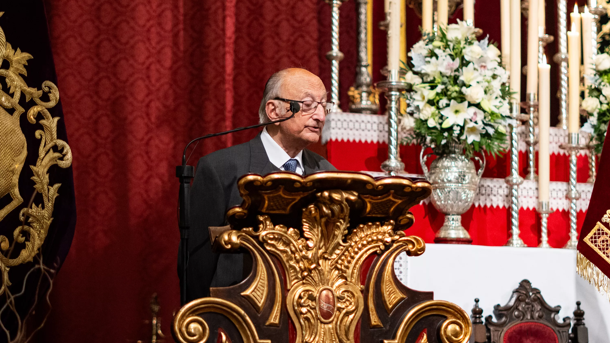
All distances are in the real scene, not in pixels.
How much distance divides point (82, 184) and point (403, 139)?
1414 mm

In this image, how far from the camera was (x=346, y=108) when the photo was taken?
7.14 meters

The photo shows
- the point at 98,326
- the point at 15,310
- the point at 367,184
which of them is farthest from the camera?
the point at 98,326

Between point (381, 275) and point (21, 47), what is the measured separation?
235 cm

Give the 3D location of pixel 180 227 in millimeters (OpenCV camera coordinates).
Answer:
(-323, 146, 3441)

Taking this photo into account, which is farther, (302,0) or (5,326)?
(302,0)

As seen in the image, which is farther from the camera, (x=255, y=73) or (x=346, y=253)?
(x=255, y=73)

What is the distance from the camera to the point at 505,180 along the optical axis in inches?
221

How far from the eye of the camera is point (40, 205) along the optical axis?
484 centimetres

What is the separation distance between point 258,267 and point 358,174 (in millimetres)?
305

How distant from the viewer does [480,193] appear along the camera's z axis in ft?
19.2

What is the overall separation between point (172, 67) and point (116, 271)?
1024 mm

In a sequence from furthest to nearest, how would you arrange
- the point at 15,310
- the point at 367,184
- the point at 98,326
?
the point at 98,326 > the point at 15,310 > the point at 367,184

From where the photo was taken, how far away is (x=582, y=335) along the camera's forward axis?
16.0 ft

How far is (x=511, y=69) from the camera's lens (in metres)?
5.77

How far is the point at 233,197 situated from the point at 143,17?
7.59 feet

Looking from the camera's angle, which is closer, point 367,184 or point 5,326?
point 367,184

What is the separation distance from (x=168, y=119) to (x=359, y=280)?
3280 millimetres

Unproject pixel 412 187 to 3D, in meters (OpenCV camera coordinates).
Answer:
(0.23, 0.03, 2.83)

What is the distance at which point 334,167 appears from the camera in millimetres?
5211

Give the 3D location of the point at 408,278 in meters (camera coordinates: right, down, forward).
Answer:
(0.37, 0.39, 4.79)

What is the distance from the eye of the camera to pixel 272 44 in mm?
6457

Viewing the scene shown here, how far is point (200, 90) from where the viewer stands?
623cm
